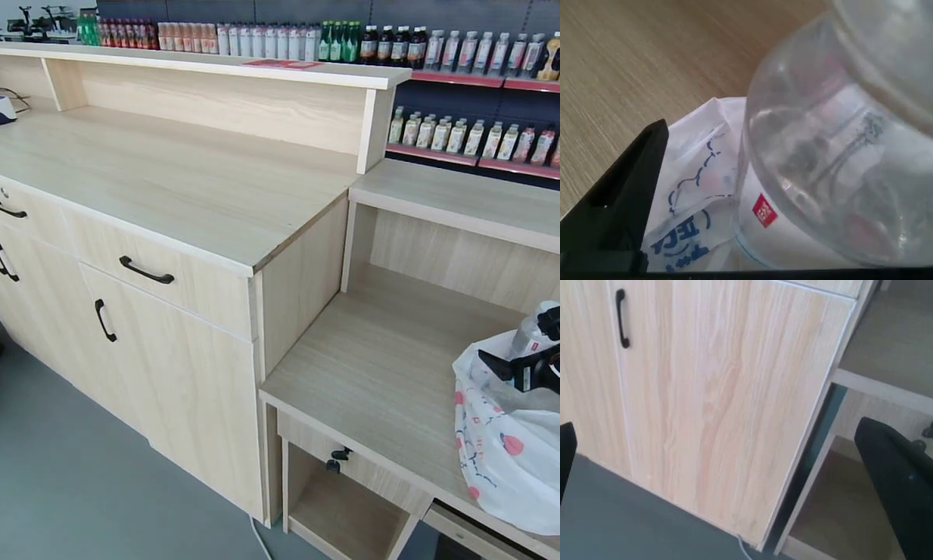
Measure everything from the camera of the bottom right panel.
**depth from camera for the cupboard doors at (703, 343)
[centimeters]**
67.5

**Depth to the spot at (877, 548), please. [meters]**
1.031

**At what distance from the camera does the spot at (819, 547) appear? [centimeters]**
100.9

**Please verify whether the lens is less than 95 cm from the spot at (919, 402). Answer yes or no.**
Yes

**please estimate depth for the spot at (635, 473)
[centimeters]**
106.5

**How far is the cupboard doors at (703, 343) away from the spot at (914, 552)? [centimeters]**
61.2

